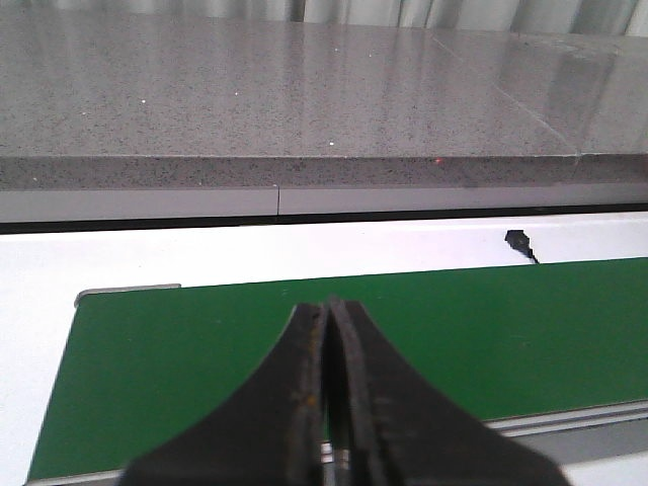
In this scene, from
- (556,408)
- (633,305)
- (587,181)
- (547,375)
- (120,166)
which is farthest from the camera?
(587,181)

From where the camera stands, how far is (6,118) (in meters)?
0.580

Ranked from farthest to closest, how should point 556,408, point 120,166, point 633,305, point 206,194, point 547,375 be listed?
1. point 206,194
2. point 120,166
3. point 633,305
4. point 547,375
5. point 556,408

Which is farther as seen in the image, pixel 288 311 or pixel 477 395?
pixel 288 311

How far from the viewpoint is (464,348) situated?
0.382m

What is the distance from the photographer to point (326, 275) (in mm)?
548

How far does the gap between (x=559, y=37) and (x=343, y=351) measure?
129.3cm

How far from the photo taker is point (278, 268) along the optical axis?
0.550 meters

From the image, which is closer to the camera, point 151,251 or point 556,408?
point 556,408

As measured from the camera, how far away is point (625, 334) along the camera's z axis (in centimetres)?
40.9

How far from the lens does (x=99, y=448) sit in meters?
0.295

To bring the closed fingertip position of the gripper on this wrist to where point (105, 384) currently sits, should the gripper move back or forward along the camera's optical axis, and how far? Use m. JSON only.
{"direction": "forward", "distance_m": 0.215}

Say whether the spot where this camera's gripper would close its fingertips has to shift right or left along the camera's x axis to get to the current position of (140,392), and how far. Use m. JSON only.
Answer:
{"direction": "left", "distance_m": 0.120}

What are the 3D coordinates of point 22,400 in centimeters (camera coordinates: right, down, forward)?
(-23.6, 13.9, 39.4)

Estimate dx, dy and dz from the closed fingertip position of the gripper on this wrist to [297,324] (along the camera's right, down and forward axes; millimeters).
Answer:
(-5, -13, -19)

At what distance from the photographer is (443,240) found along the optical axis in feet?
2.041

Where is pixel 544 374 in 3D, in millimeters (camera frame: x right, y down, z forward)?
(160, 111, 367)

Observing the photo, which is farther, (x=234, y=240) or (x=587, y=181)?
(x=587, y=181)

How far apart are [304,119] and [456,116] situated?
8.55 inches

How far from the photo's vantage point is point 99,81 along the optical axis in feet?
2.294

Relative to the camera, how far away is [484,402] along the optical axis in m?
0.343

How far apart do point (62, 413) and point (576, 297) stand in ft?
1.344

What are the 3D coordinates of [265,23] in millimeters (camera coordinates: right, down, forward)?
(-124, -417, 1054)

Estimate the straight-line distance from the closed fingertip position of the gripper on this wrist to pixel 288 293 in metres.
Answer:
0.304

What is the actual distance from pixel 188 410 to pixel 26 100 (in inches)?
19.63

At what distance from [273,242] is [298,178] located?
0.081 m

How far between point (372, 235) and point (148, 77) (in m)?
0.404
